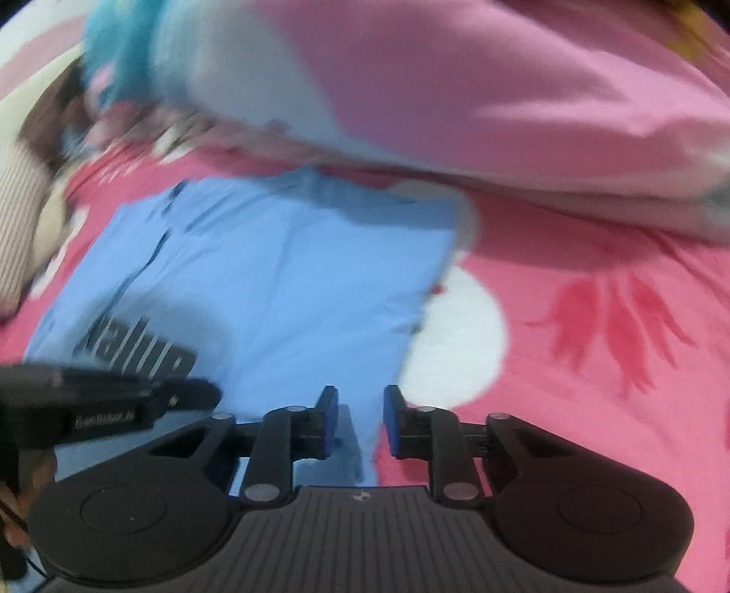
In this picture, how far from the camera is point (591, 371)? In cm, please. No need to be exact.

16

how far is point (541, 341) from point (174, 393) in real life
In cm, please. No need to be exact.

20

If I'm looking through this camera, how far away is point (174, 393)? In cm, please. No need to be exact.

16

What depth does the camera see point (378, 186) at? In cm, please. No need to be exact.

26

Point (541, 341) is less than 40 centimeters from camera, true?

yes

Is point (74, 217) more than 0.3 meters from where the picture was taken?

yes

